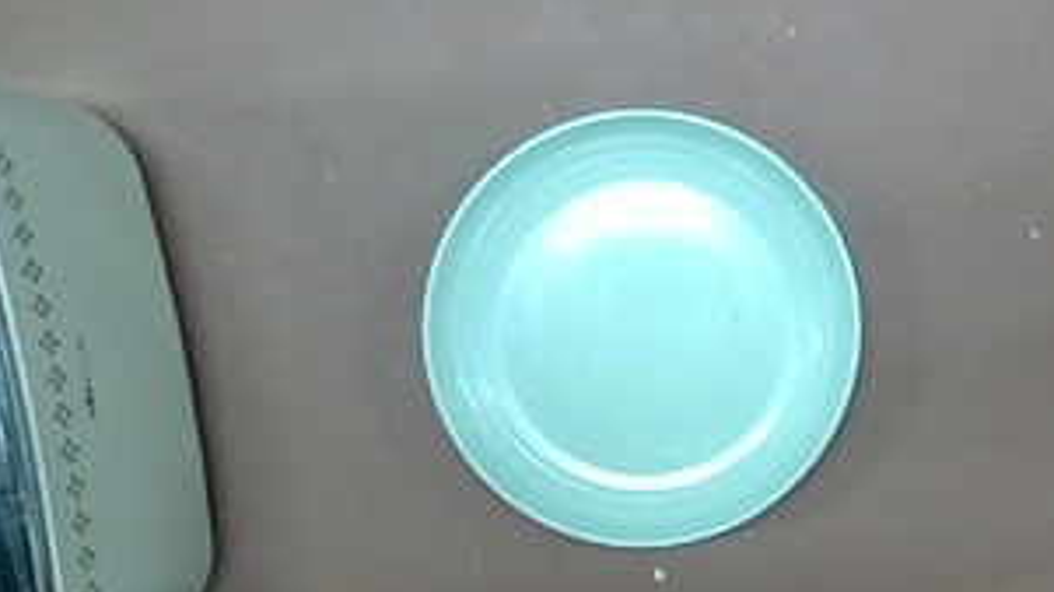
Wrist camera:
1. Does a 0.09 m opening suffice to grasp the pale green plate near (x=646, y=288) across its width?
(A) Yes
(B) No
B
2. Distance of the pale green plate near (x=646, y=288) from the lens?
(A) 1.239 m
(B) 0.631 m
B
